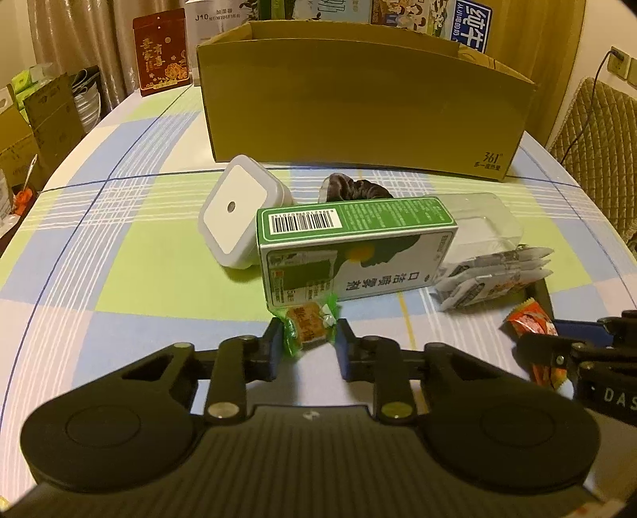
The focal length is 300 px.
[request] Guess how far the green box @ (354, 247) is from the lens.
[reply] Around 6.1 inches.
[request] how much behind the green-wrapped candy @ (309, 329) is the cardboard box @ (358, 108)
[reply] Just about 3.7 inches.
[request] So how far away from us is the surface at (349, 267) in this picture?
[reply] 6.5 inches or so.
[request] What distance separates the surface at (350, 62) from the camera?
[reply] 8.3 inches, roughly.
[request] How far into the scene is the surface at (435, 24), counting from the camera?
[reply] Depth: 17.2 inches.
